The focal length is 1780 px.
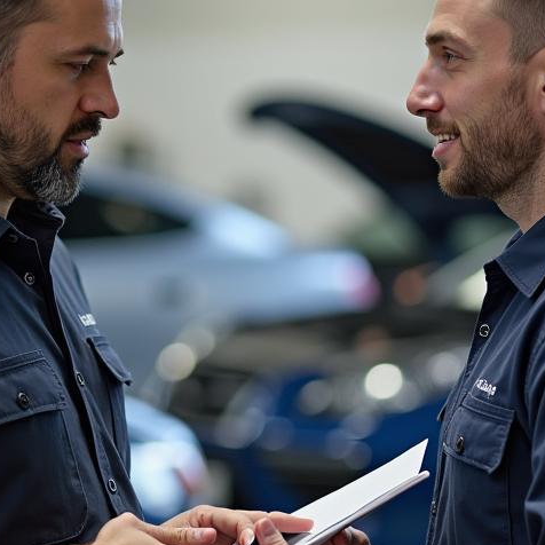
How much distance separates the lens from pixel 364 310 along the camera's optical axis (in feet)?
19.8

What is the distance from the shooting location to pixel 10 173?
6.92 ft

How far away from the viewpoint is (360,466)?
198 inches

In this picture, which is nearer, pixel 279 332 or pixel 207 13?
pixel 279 332

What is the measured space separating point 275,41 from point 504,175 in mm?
12694

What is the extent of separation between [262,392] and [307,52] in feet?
30.6

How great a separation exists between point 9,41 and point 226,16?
510 inches

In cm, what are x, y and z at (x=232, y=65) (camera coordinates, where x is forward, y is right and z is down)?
(1480, -33, -172)

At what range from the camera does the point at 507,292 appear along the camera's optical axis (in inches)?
83.1

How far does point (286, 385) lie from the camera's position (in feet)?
17.6

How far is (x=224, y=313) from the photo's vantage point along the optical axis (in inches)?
321

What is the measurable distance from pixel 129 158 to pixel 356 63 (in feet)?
6.80

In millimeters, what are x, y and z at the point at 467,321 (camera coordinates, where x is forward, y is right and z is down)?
(5558, 605, 151)

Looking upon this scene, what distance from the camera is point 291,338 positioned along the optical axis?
5.85 meters

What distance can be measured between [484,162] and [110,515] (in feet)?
2.00

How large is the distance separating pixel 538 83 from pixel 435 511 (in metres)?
0.52

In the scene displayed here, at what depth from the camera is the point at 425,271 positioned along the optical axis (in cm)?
659

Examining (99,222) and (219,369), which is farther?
(99,222)

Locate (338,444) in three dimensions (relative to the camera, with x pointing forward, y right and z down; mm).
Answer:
(5105, 188, 492)

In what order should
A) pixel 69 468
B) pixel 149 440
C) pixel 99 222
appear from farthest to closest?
pixel 99 222 > pixel 149 440 > pixel 69 468

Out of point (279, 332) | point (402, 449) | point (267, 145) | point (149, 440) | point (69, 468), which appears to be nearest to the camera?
point (69, 468)

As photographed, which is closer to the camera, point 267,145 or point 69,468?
point 69,468

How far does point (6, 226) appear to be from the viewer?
6.87 feet
